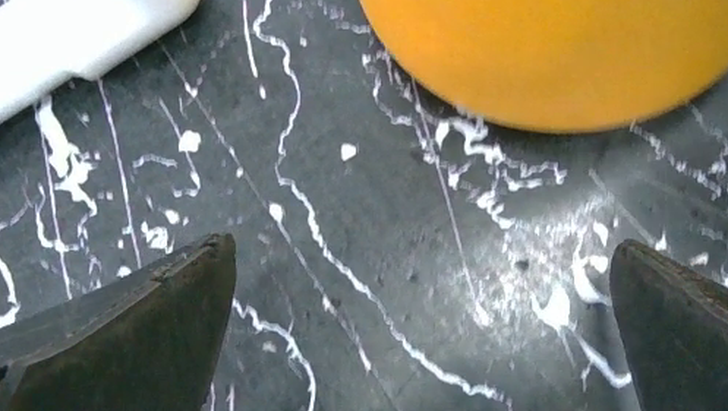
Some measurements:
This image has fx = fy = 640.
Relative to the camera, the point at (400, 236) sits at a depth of 17.8 cm.
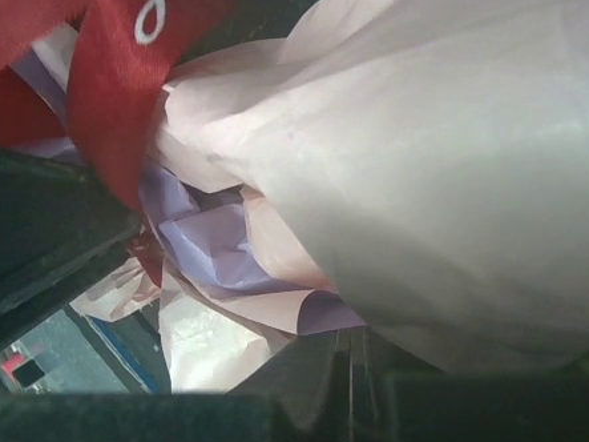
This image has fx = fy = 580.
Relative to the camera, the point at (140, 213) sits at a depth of 14.5 cm.
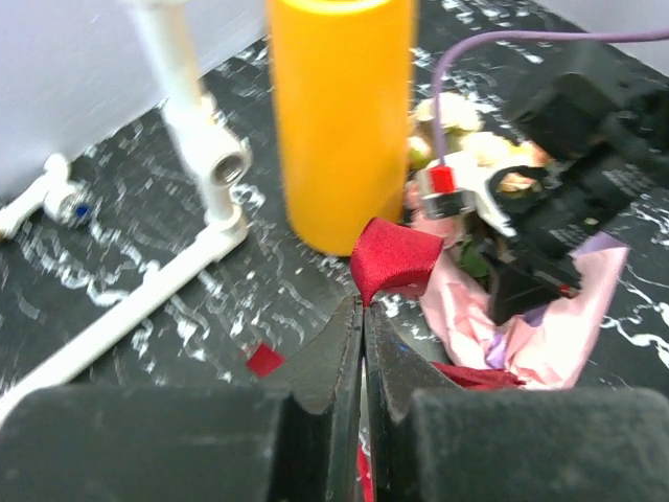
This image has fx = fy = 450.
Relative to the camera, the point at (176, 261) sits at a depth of 45.0 cm.
